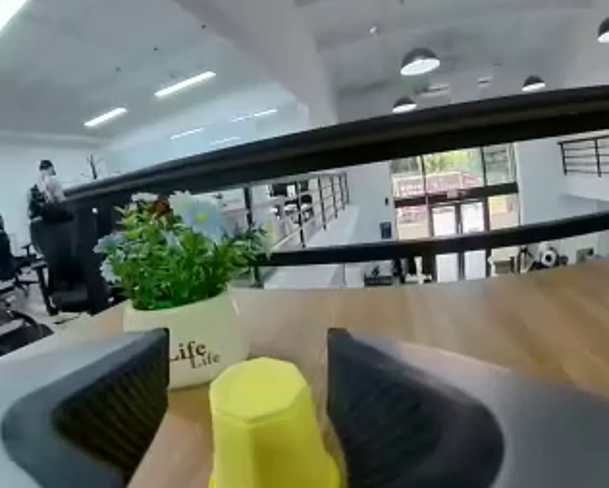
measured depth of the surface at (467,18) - 3954 millimeters
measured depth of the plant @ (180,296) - 247 millimeters
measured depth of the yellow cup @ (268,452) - 119 millimeters
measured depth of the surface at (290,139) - 523 millimeters
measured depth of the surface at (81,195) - 691 millimeters
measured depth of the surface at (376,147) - 490 millimeters
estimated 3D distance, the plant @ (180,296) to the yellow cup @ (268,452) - 166 millimeters
